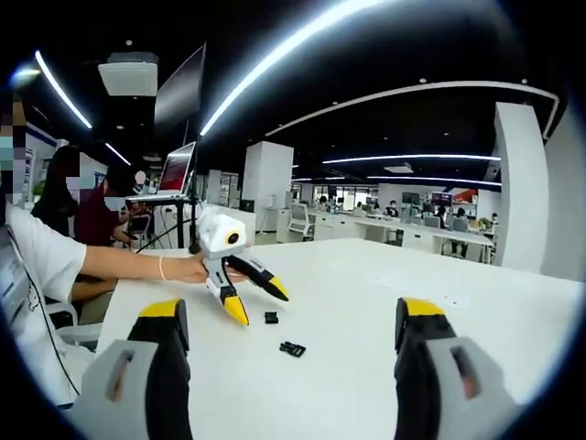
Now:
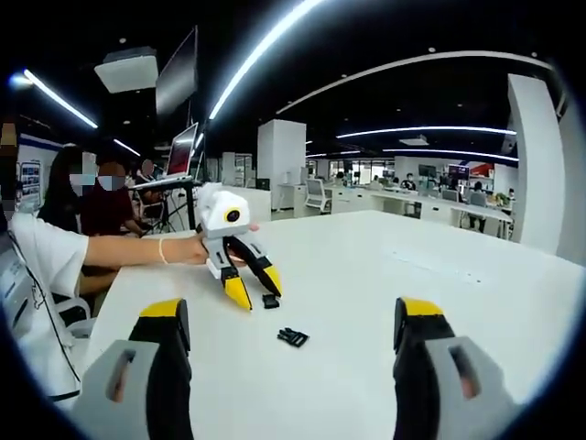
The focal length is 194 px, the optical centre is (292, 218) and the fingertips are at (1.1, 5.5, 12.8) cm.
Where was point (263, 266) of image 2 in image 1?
[266, 278]
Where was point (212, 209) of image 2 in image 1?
[214, 233]
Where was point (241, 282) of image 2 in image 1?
[239, 301]
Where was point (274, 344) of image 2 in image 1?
[273, 355]
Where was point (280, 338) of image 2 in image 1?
[281, 350]
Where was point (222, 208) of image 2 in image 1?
[223, 232]
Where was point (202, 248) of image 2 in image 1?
[202, 268]
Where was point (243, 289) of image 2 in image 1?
[241, 306]
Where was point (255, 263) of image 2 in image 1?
[258, 277]
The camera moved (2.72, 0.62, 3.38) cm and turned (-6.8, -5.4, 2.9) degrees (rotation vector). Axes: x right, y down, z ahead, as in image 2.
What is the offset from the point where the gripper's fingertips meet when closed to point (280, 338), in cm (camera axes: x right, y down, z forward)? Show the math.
Match in image 1: (281, 350)
Lens distortion: significant, but it mostly cancels in the depth
Without the rotation = (281, 350) rotated by (6.8, 5.4, -2.9) degrees = (305, 319)
Shift in x = 305 - 280 = 25 px
Pixels from centre = 305 - 292 = 13 px
Depth = (focal length * move right - pixels from centre * move ahead) / shift = (194 * 2.72 - 13 * 3.38) / 25 = (527.68 - 43.94) / 25 = 483.74 / 25 = 19.3 cm
Right of the camera ~ -1.4 cm
Down from the camera ~ 13.9 cm
From the fingertips = (right, down, depth) - fingertips = (-1.4, 13.9, 19.3) - (1.1, 5.5, 12.8) = (-2.5, 8.4, 6.5) cm
Would closing now pinch that exact spot? no
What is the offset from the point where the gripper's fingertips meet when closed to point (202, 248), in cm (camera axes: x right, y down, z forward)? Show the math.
Match in image 1: (202, 268)
Lens distortion: small
Without the rotation = (202, 268) rotated by (6.8, 5.4, -2.9) degrees = (227, 246)
Shift in x = 227 - 202 = 25 px
Pixels from centre = 227 - 292 = -65 px
Depth = (focal length * move right - pixels from centre * move ahead) / shift = (194 * 2.72 - (-65) * 3.38) / 25 = (527.68 - (-219.7)) / 25 = 747.38 / 25 = 29.9 cm
Right of the camera ~ -15.2 cm
Down from the camera ~ 5.1 cm
From the fingertips = (right, down, depth) - fingertips = (-15.2, 5.1, 29.9) - (1.1, 5.5, 12.8) = (-16.3, -0.4, 17.1) cm
Would closing now pinch that exact spot? no
